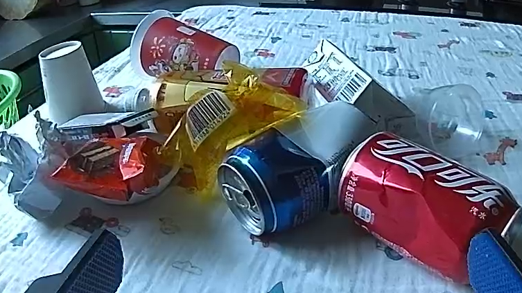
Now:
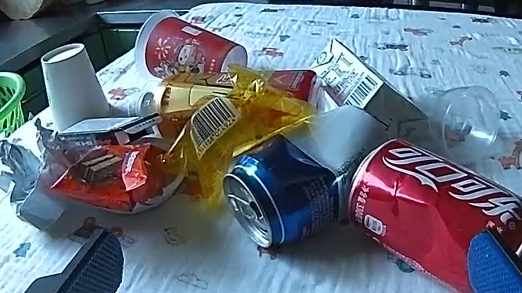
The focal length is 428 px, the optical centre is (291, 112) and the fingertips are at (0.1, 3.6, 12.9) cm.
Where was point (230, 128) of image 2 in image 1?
[225, 121]
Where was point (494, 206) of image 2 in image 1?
[478, 193]
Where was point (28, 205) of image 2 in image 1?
[26, 195]
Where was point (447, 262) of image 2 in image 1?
[434, 249]
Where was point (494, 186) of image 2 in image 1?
[477, 175]
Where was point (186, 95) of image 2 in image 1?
[182, 91]
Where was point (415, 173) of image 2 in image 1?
[402, 162]
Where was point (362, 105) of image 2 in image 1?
[352, 101]
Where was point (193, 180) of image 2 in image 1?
[187, 172]
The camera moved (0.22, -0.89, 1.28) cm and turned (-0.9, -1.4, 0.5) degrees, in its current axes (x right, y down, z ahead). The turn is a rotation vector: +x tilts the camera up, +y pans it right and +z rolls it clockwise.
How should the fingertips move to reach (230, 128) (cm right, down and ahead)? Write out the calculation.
Same point in image 1: (225, 121)
Lens distortion: small
Without the rotation = (225, 121) rotated by (0.9, 1.4, -0.5) degrees = (236, 115)
Parallax in y = 115 - 128 = -13 px
Pixels from centre = 115 - 112 = 3 px
Depth = (focal length · move down - pixels from centre · move ahead) / parallax = (428 · (-0.89) - 3 · 1.28) / (-13) = (-380.92 - 3.84) / (-13) = -384.76 / (-13) = 29.6 cm
Right of the camera = (x - centre x) · depth / focal length = (230 - 291) · 29.6 / 428 = -4.2 cm
Down from the camera = (y - centre y) · depth / focal length = (128 - 112) · 29.6 / 428 = 1.1 cm
From the fingertips = (right, down, depth) - fingertips = (-4.2, 1.1, 29.6) - (0.1, 3.6, 12.9) = (-4.3, -2.5, 16.7) cm
Between the fingers? no
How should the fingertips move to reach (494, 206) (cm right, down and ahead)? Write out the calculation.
Same point in image 1: (478, 193)
Lens distortion: too large to triangulate
Depth by eye ≈ 20.4 cm
Right of the camera ≈ 10.7 cm
Down from the camera ≈ 4.9 cm
From the fingertips = (right, down, depth) - fingertips = (10.7, 4.9, 20.4) - (0.1, 3.6, 12.9) = (10.6, 1.3, 7.5) cm
Between the fingers? no
